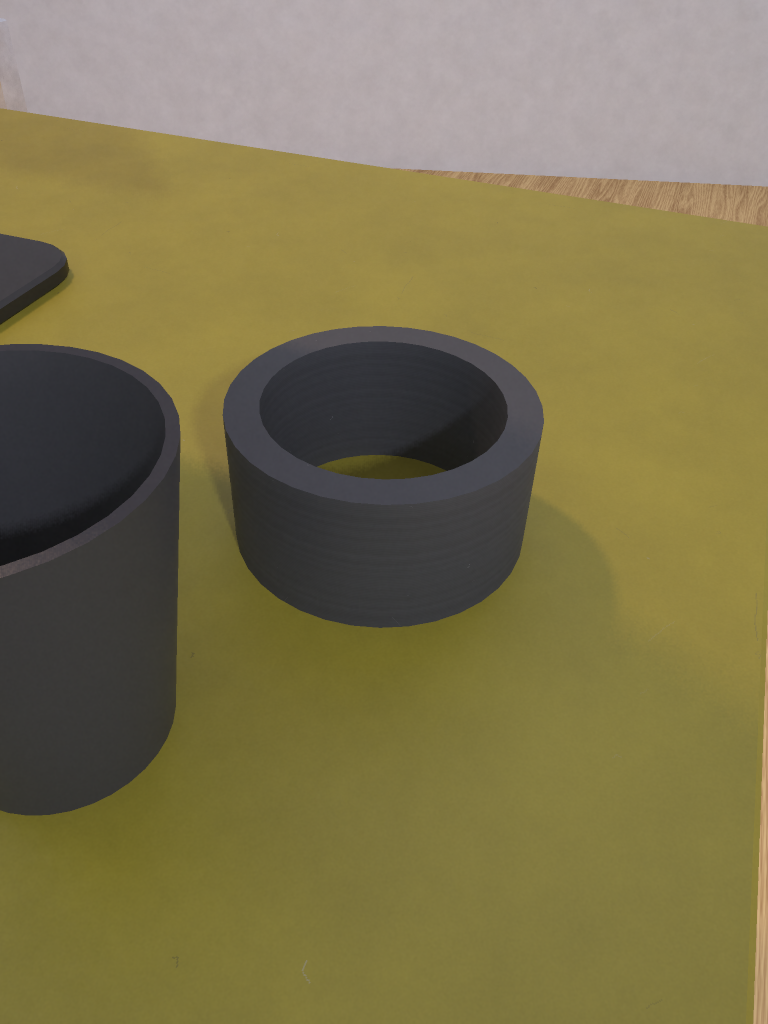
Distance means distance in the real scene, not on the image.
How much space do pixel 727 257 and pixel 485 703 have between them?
0.342 m

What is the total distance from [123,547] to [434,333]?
167 millimetres

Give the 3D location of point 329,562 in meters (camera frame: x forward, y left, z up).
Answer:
(0.242, 0.015, -0.014)

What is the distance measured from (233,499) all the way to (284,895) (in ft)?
0.393

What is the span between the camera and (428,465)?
319 mm

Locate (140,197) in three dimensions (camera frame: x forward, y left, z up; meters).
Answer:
(0.513, 0.146, 0.188)

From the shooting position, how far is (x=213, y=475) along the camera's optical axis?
1.019 ft

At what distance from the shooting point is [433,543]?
9.35 inches

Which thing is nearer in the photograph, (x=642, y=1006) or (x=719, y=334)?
(x=642, y=1006)

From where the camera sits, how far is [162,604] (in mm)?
188

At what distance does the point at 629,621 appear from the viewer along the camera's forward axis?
0.858 feet

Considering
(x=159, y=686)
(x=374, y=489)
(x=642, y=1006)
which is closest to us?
(x=642, y=1006)

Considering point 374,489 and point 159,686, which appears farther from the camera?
point 374,489

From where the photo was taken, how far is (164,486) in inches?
6.58

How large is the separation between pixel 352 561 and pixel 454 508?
0.033 m

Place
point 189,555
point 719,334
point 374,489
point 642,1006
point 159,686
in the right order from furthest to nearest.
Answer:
point 719,334 → point 189,555 → point 374,489 → point 159,686 → point 642,1006

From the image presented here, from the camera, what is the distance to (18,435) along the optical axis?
0.211 meters

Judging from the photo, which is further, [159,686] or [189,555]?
[189,555]

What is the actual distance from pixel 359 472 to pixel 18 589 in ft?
0.582

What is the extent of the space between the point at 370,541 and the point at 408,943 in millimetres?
99

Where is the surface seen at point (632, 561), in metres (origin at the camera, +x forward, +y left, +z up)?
(0.282, -0.082, -0.016)

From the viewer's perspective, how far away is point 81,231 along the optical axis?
0.473 metres

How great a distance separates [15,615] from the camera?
152 millimetres
